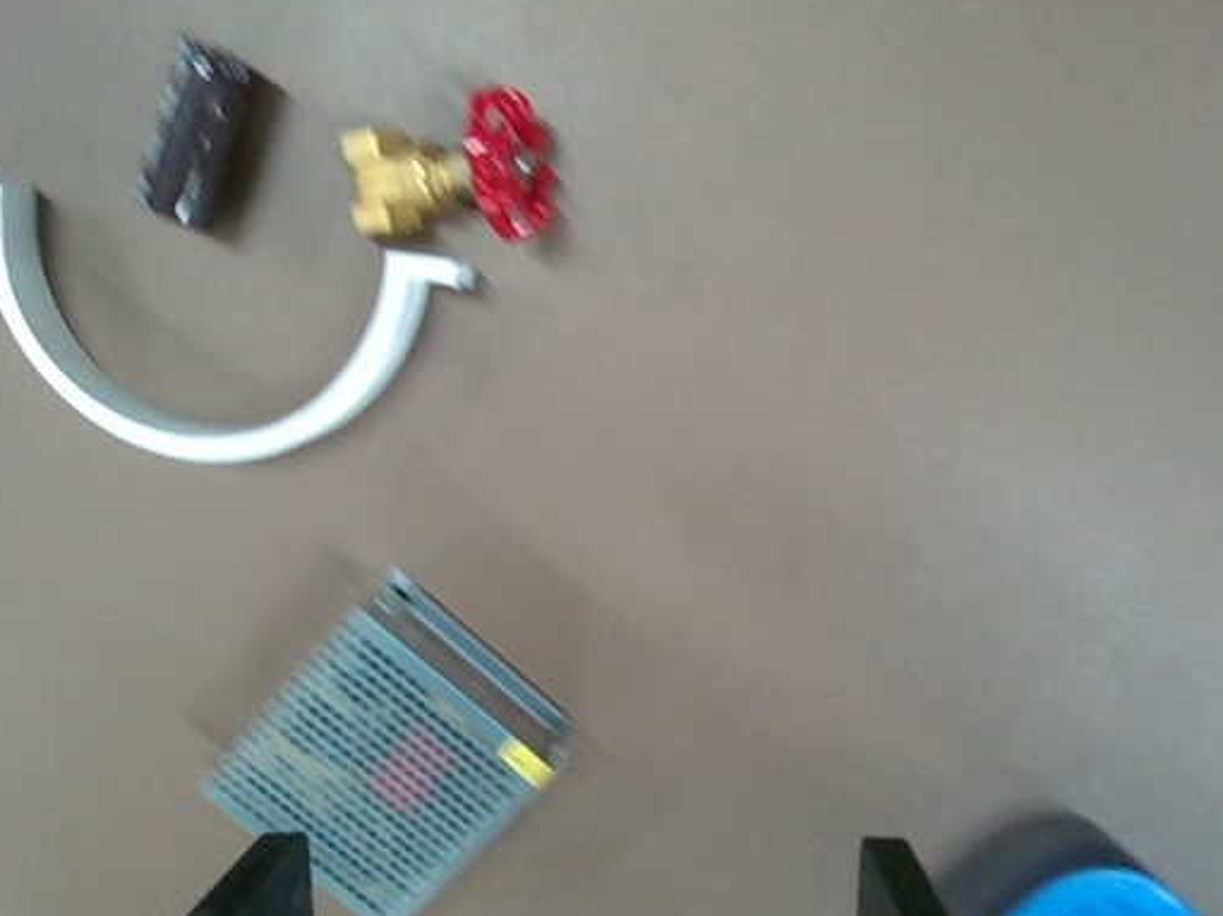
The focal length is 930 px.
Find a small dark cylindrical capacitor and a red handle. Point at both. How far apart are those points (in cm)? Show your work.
Small dark cylindrical capacitor: pixel (200, 116), depth ≈ 32.6 cm
Red handle: pixel (504, 135), depth ≈ 31.1 cm
Gap in the image plane ≈ 11.1 cm
Depth gap = 32.6 − 31.1 = 1.5 cm
Straight-line distance = √(gap in the image plane² + depth gap²) = √(11.1² + 1.5²) = 11.2 cm
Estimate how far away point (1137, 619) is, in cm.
38.2
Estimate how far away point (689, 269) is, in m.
0.356
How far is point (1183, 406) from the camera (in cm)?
36.0
